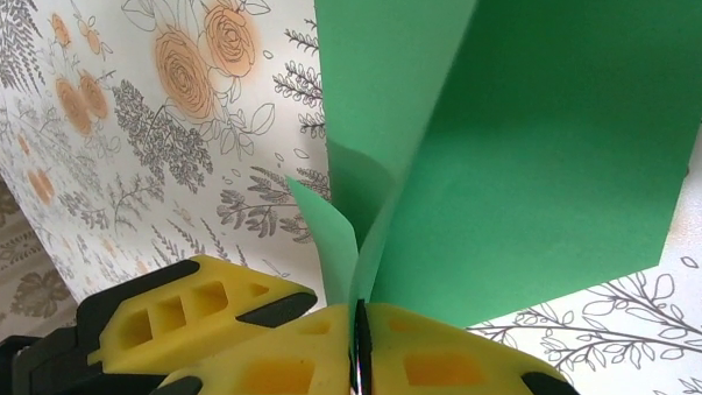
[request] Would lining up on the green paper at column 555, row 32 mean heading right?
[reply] Yes
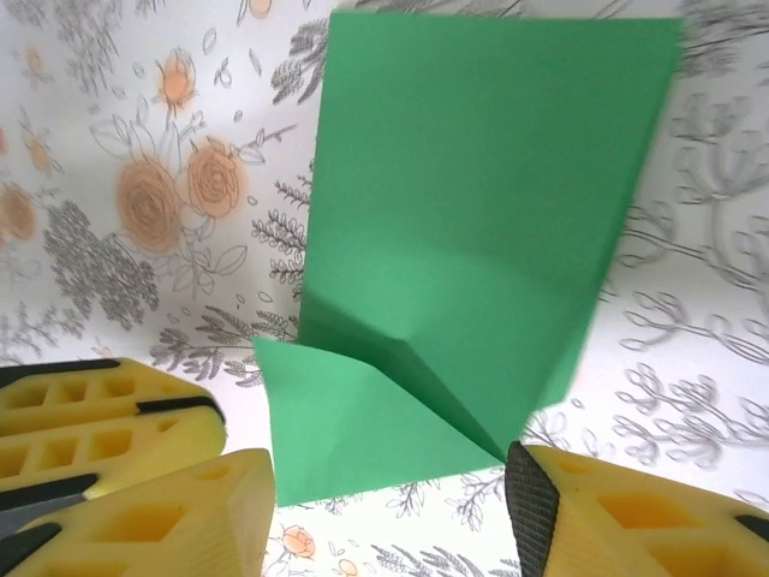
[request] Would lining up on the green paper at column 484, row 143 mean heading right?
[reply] Yes
